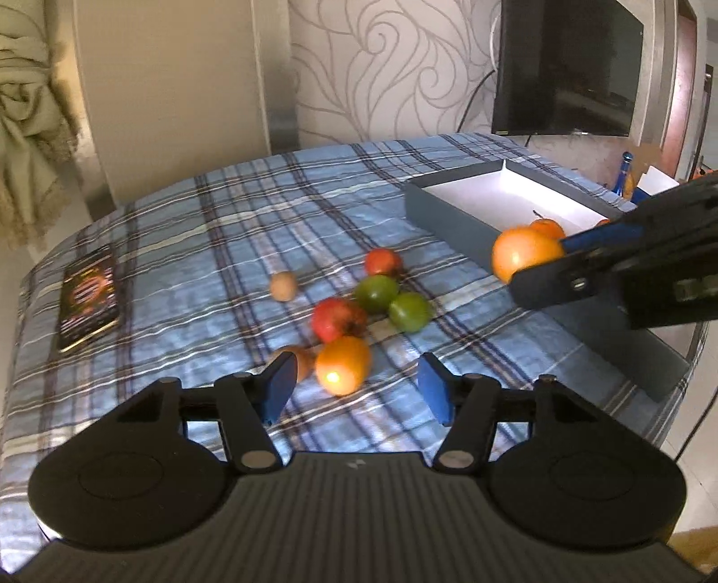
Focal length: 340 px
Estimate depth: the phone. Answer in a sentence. The phone is at a depth of 25.7 cm.
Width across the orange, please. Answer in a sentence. The width of the orange is 3.5 cm.
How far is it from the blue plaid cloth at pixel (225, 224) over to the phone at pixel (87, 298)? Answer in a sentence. In the real scene, the blue plaid cloth and the phone are separated by 18.0 cm, point to point.
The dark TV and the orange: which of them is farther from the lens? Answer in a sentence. Of the pair the dark TV and the orange, the one farther out is the dark TV.
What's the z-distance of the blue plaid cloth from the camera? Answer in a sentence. Along the camera's viewing axis, the blue plaid cloth is 36.1 cm out.
